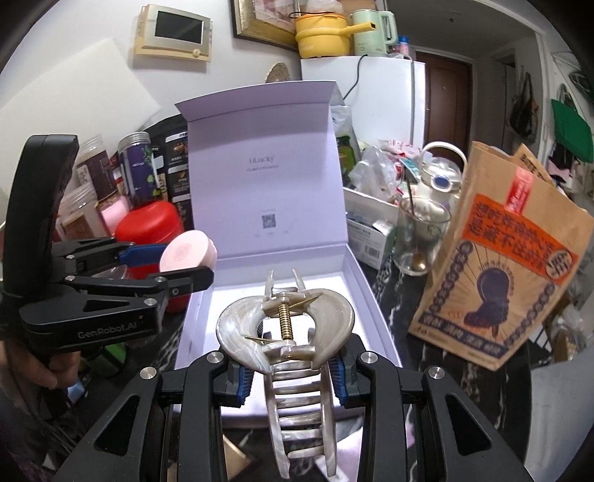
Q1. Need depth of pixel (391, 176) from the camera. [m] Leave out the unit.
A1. 0.380

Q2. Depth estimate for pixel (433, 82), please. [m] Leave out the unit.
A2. 2.207

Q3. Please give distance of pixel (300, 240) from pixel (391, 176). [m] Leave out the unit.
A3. 0.219

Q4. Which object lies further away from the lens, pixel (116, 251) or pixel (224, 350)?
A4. pixel (116, 251)

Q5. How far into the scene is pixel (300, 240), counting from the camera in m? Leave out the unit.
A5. 0.327

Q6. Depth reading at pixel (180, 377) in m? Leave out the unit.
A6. 0.069

